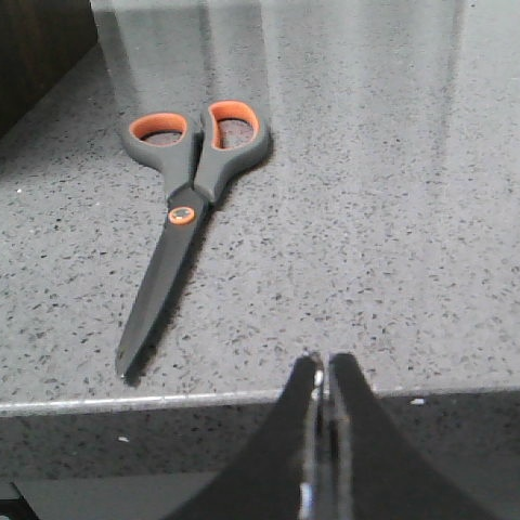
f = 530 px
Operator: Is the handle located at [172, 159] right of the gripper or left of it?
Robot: left
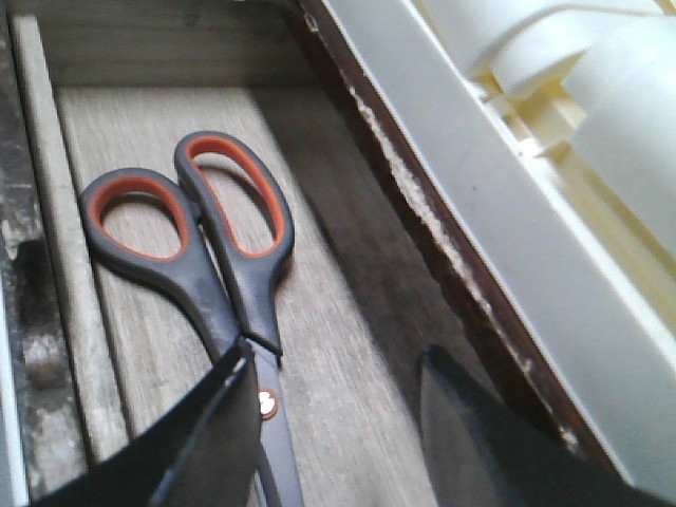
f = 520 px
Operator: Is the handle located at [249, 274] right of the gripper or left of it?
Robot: left
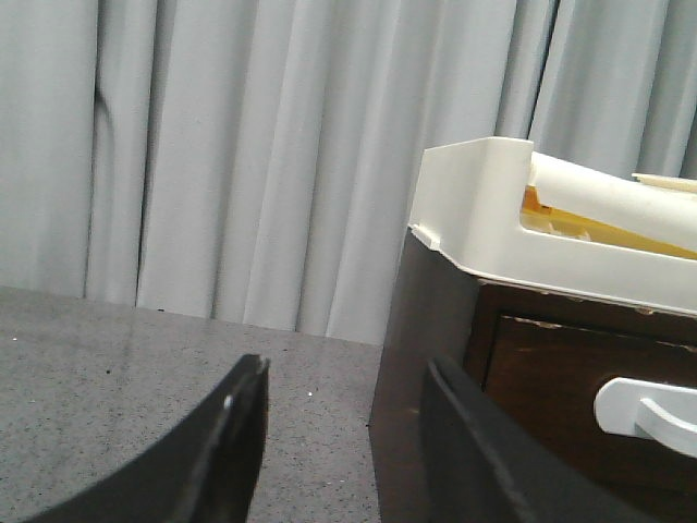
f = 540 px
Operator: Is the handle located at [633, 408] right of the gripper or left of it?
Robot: right
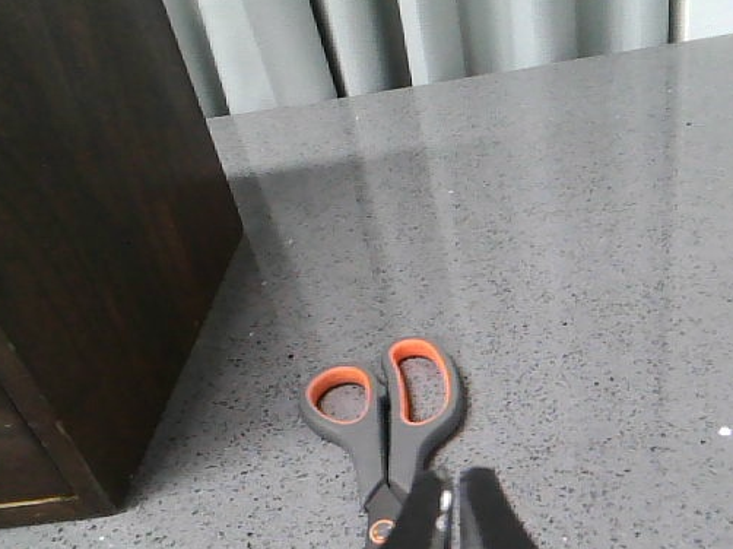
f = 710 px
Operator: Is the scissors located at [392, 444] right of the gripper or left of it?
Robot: left
